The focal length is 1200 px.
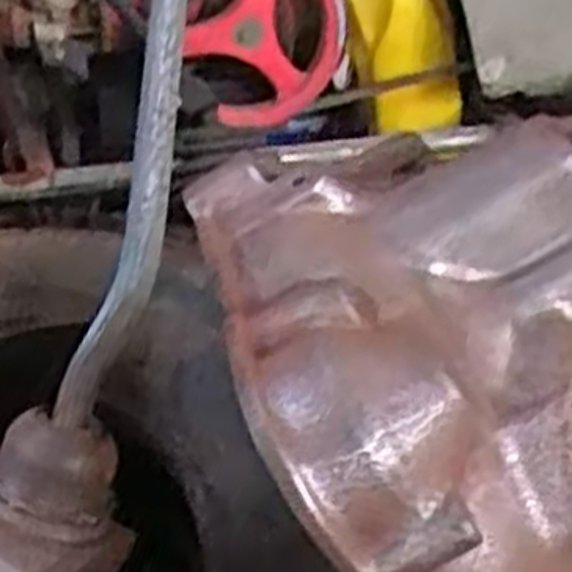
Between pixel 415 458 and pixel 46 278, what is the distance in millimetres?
465

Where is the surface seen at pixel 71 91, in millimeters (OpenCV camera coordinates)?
(-231, -209, 1277)

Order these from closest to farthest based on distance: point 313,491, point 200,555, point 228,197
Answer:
point 313,491, point 228,197, point 200,555

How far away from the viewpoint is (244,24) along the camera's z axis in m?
1.092

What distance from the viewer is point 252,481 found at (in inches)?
28.43

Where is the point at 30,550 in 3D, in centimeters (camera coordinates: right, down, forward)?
(-11.6, 12.0, 54.2)

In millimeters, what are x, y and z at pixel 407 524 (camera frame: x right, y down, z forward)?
(50, 98, 496)

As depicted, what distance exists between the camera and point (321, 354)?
0.515 meters

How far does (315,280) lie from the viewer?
0.555 meters

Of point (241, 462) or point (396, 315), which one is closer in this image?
point (396, 315)

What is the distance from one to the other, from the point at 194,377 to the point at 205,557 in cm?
11.6

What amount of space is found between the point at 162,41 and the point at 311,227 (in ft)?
0.407

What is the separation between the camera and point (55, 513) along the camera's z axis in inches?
21.35

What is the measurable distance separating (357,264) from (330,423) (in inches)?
4.10

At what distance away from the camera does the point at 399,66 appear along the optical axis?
4.166 feet

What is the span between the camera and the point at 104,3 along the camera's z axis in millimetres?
1106

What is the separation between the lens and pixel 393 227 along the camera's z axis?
0.585m

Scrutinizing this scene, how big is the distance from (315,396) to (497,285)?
0.139m

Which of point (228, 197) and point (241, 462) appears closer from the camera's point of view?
point (228, 197)

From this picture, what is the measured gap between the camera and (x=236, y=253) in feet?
1.933

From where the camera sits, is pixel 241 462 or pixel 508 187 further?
pixel 241 462

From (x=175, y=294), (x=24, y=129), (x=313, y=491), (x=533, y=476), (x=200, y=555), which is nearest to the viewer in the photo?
(x=313, y=491)

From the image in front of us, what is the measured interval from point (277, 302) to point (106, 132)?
2.078 feet
